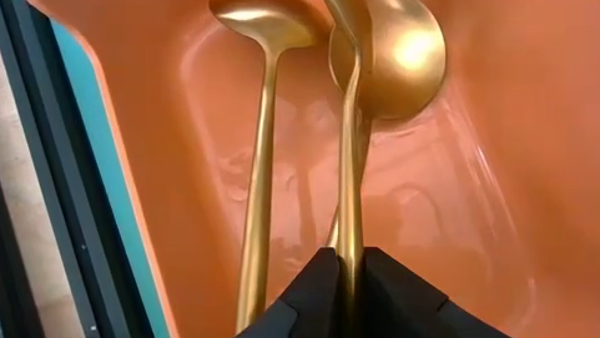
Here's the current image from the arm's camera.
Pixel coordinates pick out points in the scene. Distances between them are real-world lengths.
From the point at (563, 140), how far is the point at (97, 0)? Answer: It comes to 164 millimeters.
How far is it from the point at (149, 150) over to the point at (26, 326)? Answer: ~111 millimeters
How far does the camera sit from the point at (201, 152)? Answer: Looks like 192 millimeters.
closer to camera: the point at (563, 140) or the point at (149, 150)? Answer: The point at (563, 140) is nearer the lens.
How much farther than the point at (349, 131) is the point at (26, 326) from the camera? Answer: It's 70 millimeters deeper.
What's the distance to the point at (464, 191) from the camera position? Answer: 176 millimeters.
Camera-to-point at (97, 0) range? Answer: The camera is 145 millimeters from the point at (97, 0).
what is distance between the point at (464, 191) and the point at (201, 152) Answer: Approximately 121 millimeters.
